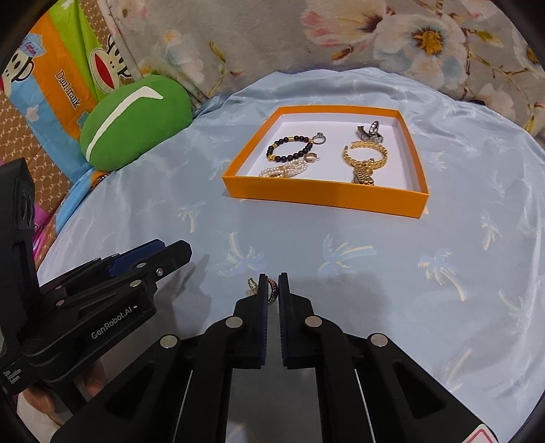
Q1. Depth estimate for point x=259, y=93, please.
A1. I'd say 15.8 in.

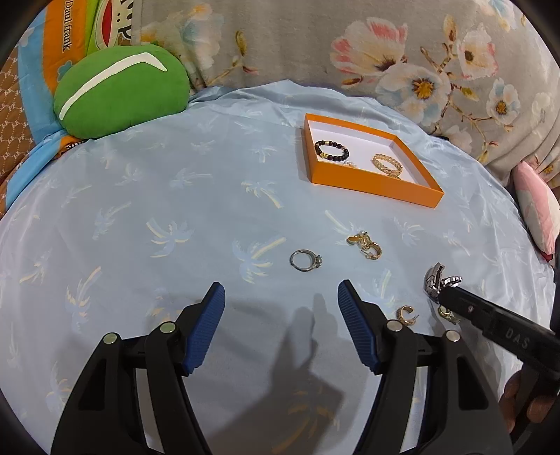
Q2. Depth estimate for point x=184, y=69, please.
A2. I'd say 16.5 in.

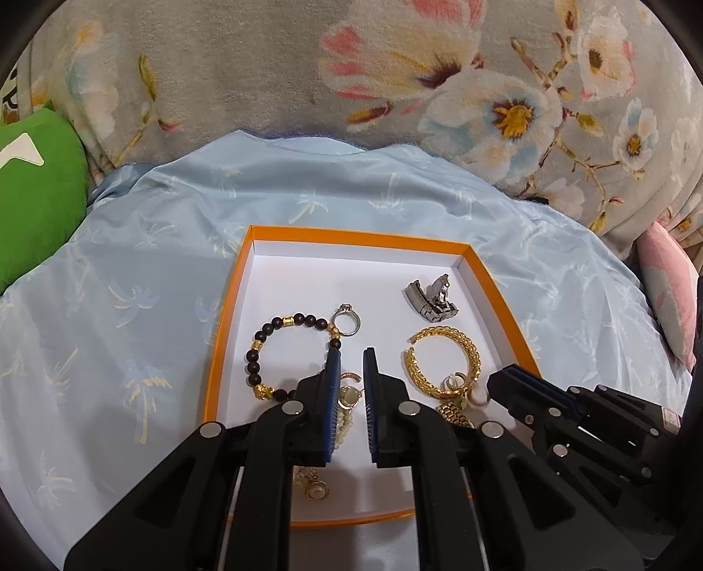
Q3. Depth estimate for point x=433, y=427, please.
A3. I'd say 2.6 in.

